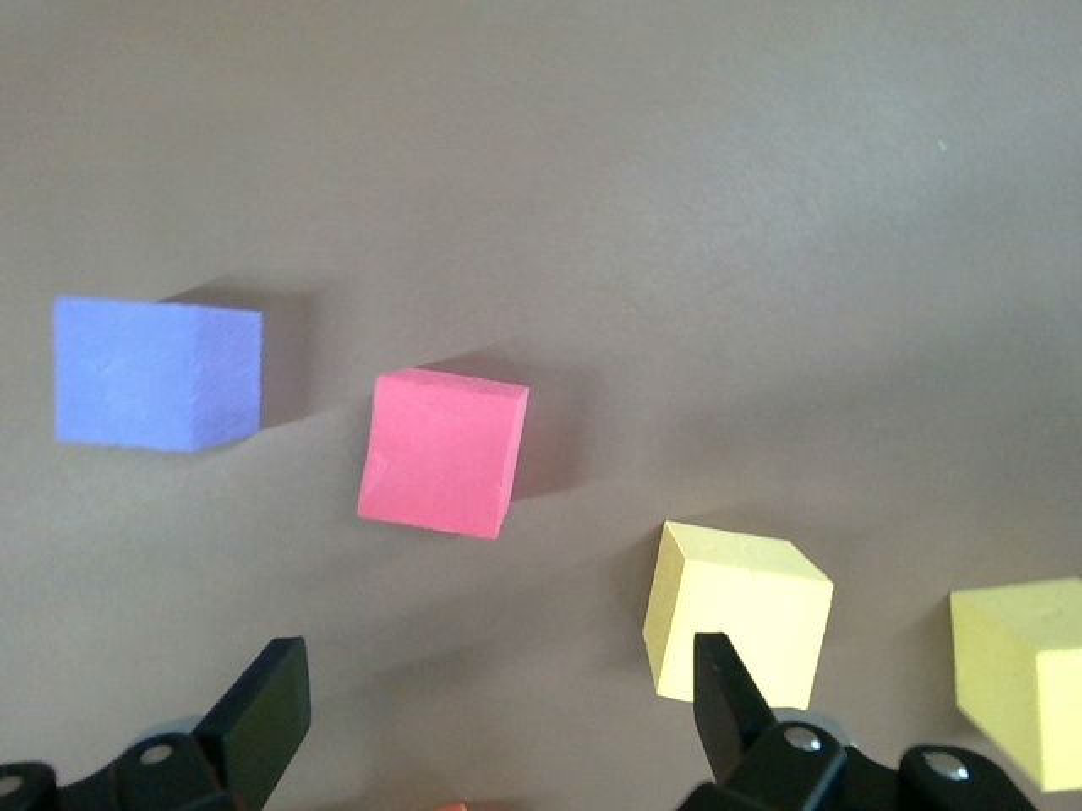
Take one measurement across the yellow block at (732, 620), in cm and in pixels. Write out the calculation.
True span ≈ 7.8 cm
Opposite edges: (648, 606), (823, 635)
Apparent span = √((823 - 648)² + (635 - 606)²) = 177 px
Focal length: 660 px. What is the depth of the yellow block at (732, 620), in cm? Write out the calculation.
Depth = focal length · true span / apparent span = 660 · 7.8 / 177 = 29.1 cm
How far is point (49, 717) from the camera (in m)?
0.352
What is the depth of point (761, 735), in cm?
10.8
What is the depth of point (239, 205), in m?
0.318
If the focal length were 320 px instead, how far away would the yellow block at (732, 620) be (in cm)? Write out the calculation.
Depth = focal length · true span / apparent span = 320 · 7.8 / 177 = 14.1 cm
